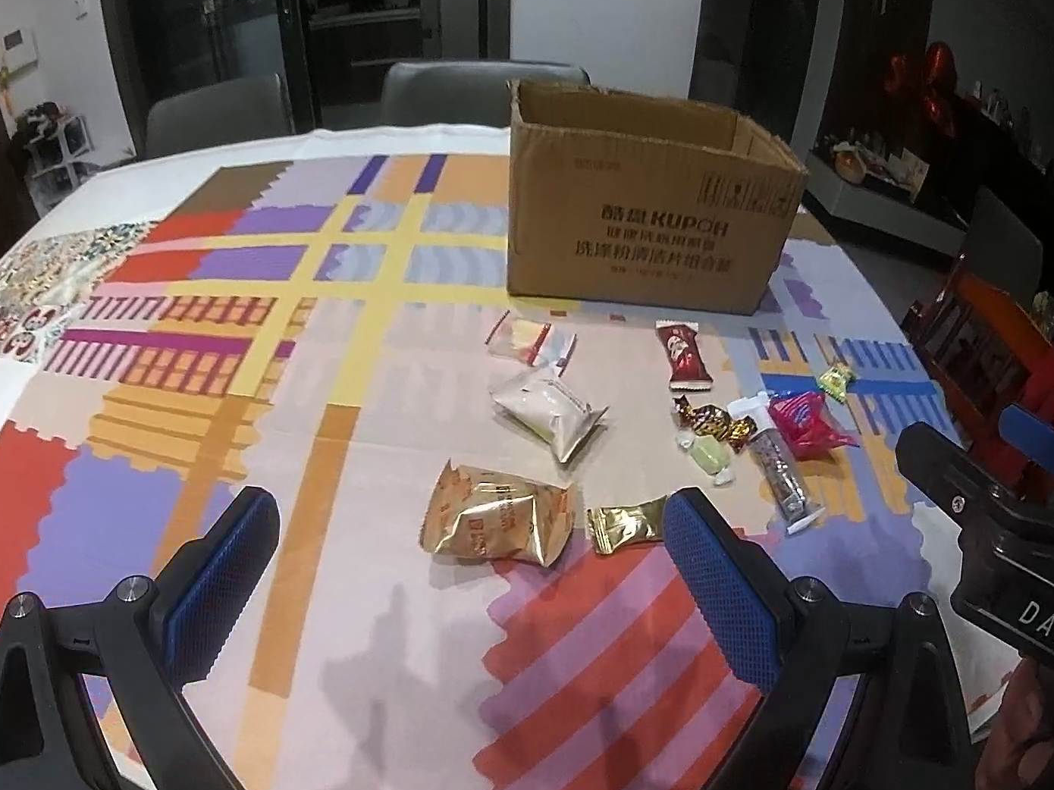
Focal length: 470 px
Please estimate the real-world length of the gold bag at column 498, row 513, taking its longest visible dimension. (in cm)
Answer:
approx. 7.4 cm
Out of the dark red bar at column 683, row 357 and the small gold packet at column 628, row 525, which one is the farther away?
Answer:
the dark red bar
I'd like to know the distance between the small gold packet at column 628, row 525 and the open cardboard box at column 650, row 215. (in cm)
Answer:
approx. 21.5 cm
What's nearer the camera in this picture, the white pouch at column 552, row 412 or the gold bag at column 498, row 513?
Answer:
the gold bag
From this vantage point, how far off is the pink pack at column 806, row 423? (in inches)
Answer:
approx. 9.9 in
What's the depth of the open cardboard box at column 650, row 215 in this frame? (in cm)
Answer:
approx. 31.1 cm
